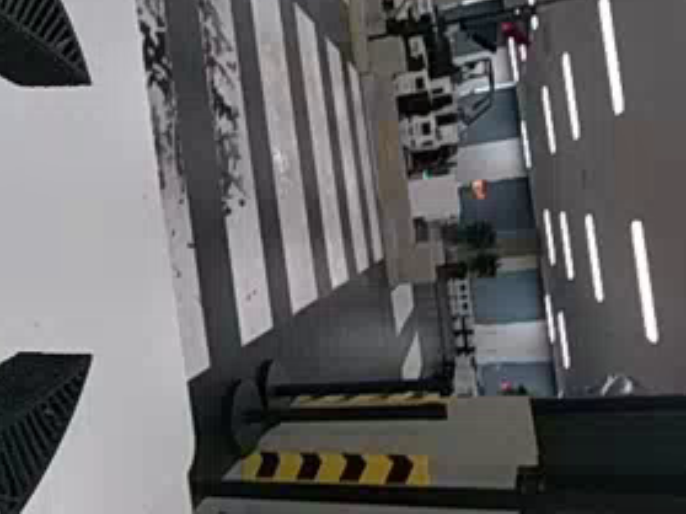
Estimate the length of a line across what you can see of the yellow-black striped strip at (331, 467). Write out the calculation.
Physical size ≈ 78.3 cm
Opposite edges: (244, 465), (429, 471)
Size in pixels = √((429 - 244)² + (471 - 465)²) = 185 px
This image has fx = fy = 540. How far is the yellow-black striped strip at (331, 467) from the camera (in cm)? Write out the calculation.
Distance = focal length × physical size / size in pixels = 540 × 78.3 / 185 = 228.6 cm
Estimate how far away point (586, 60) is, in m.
6.634
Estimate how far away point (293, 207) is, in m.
3.466
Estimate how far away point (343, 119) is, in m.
5.213
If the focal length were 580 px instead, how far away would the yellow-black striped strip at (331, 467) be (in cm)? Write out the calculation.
Distance = focal length × physical size / size in pixels = 580 × 78.3 / 185 = 245.5 cm
